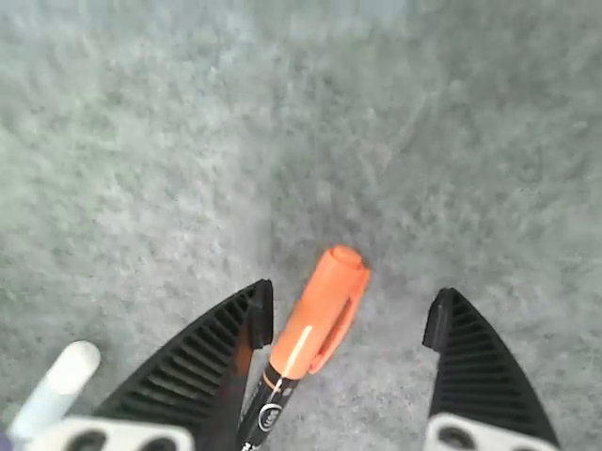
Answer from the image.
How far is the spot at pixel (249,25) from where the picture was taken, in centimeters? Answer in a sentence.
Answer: The spot at pixel (249,25) sits 11.2 centimeters from the camera.
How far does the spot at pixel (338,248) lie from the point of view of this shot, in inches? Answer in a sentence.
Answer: The distance from the camera to the spot at pixel (338,248) is 4.7 inches.
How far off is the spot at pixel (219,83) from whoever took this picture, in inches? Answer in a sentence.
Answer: The distance between the lens and the spot at pixel (219,83) is 4.6 inches.
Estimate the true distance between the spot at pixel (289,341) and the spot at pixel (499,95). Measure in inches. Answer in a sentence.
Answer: The direct distance between the spot at pixel (289,341) and the spot at pixel (499,95) works out to 3.5 inches.
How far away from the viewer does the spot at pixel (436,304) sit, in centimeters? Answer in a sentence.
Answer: The spot at pixel (436,304) appears at a camera distance of 11.3 centimeters.
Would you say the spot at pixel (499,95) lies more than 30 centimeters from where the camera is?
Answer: no
